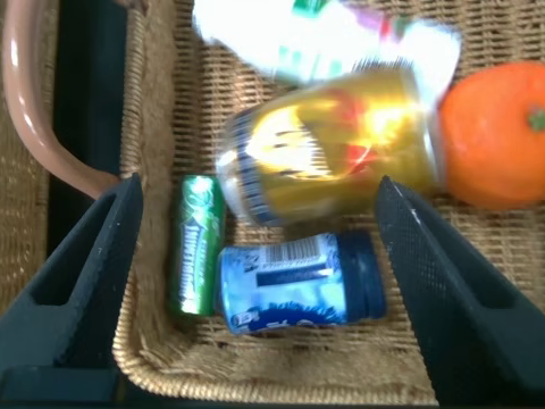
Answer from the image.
the green pack breadth	1.2 in
measured distance the blue jar at (299, 282) to the green pack at (196, 243)	2.7 in
more distant of the yellow can / the green pack	the green pack
the green pack long side	3.3 in
